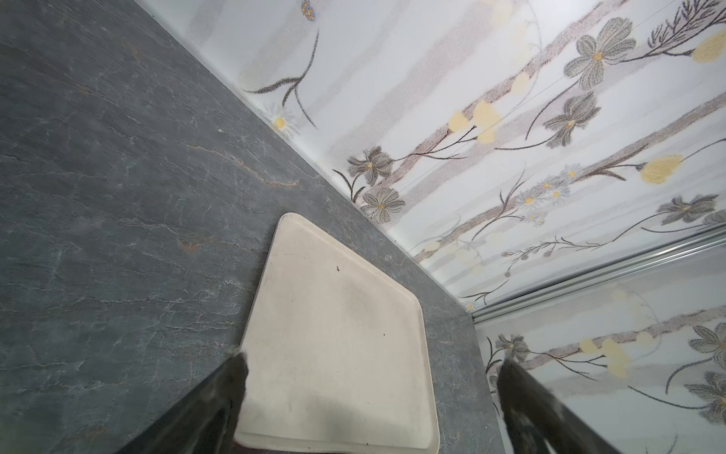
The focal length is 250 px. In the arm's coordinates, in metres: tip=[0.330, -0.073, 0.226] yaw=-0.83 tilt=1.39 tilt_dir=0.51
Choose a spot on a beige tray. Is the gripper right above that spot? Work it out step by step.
Beige tray: at (338, 334)
Where the gripper would land: (151, 437)
Error right in the image ≈ 0.169 m
Error up in the image ≈ 0.127 m
Image right, in the arm's axes = (cos(yaw), sin(yaw)) = (cos(-0.83), sin(-0.83)) = (0.675, -0.738)
Image up, in the arm's axes = (-sin(yaw), cos(yaw)) = (0.738, 0.675)
Move = error right * image right + error up * image up = 0.169 * (0.675, -0.738) + 0.127 * (0.738, 0.675) = (0.208, -0.039) m
Target = tip + move = (0.330, -0.073) + (0.208, -0.039) = (0.538, -0.112) m
Distance to move = sqrt(0.208^2 + (-0.039)^2) = 0.212 m
Lined up (within 0.02 m)? 0.212 >= 0.02, so no
